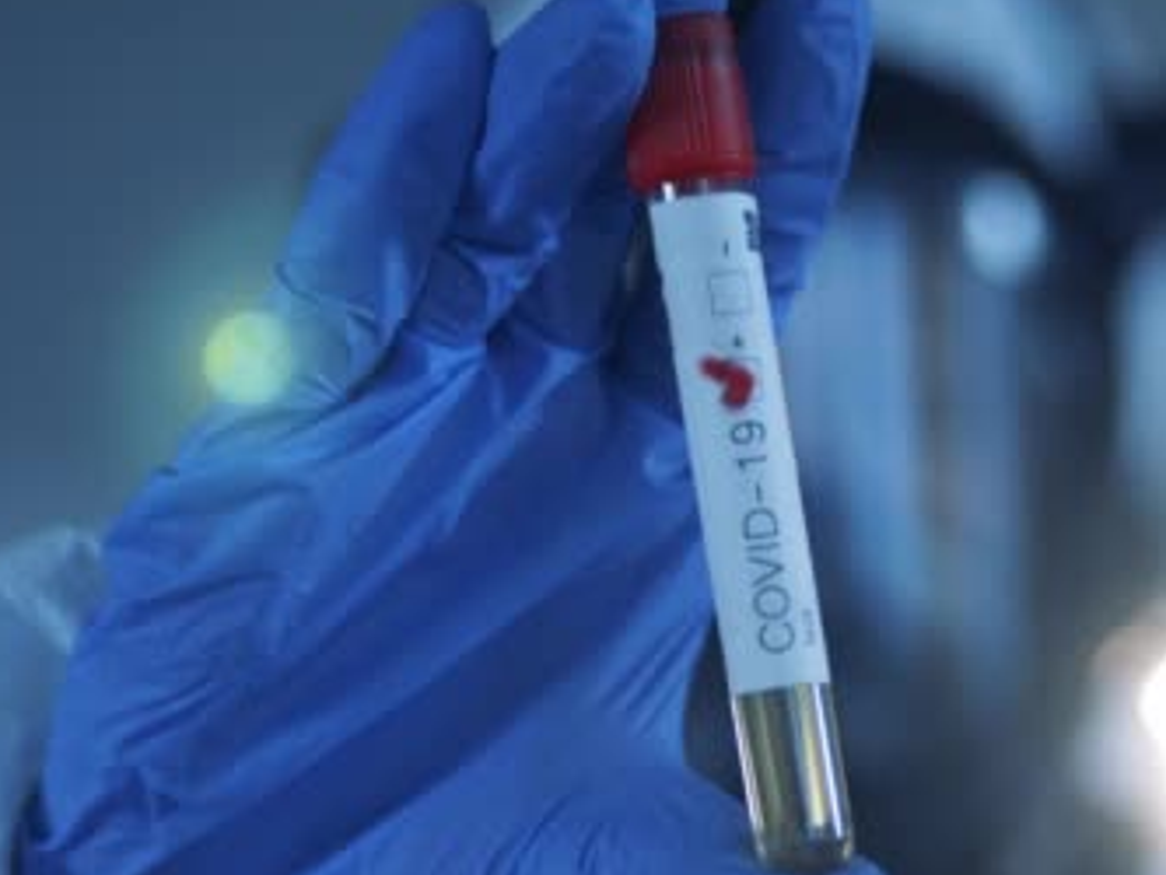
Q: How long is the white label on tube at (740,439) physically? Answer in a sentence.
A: I make the white label on tube at (740,439) about 0.06 meters.
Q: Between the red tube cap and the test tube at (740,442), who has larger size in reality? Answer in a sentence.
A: bigger is the test tube
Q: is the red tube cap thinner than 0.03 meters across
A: yes
